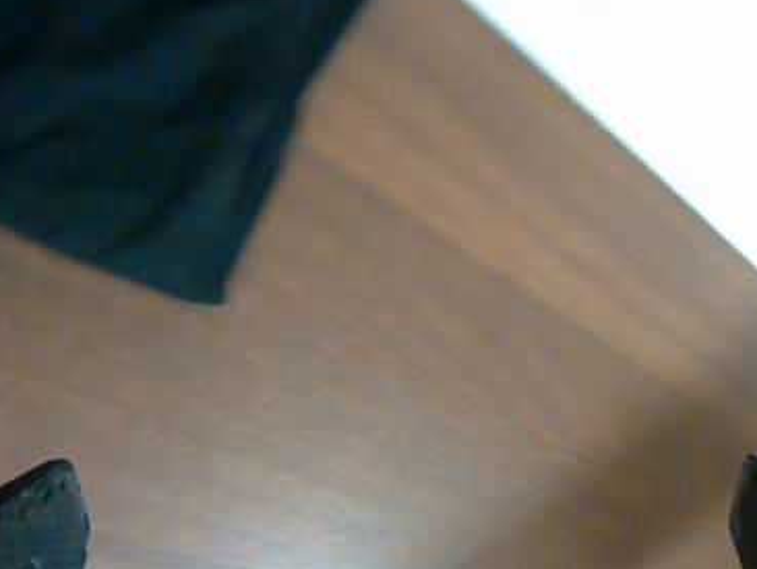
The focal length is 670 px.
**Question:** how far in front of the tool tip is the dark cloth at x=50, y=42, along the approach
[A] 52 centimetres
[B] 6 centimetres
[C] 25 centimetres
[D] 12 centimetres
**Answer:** [C]

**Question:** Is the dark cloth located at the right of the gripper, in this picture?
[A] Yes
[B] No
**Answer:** [B]

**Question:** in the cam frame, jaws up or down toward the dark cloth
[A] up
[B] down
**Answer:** [A]

